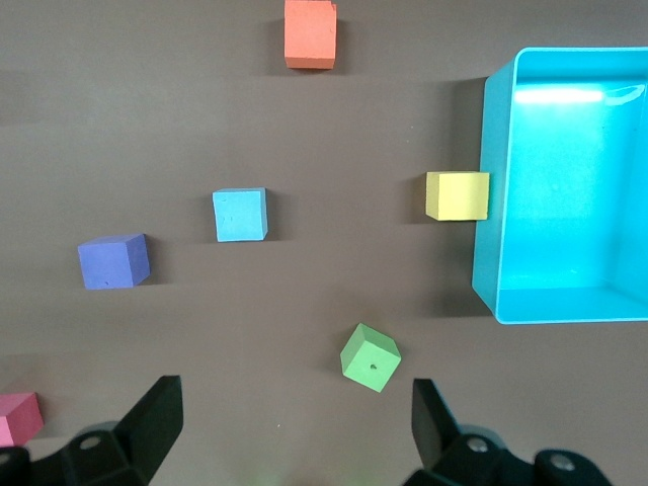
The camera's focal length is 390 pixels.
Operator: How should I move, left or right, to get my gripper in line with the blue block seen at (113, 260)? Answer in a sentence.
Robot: The blue block seen at (113, 260) lies to the gripper's left.
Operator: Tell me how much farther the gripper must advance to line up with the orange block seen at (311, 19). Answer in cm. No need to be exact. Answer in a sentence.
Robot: The forward distance from the fingertips along the tool axis to the orange block seen at (311, 19) is 31 centimetres.
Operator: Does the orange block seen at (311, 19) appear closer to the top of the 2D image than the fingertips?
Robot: Yes.
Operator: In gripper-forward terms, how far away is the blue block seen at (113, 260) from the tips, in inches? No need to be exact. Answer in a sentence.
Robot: For the fingertips to be even with the blue block seen at (113, 260), the arm must advance 13 inches.
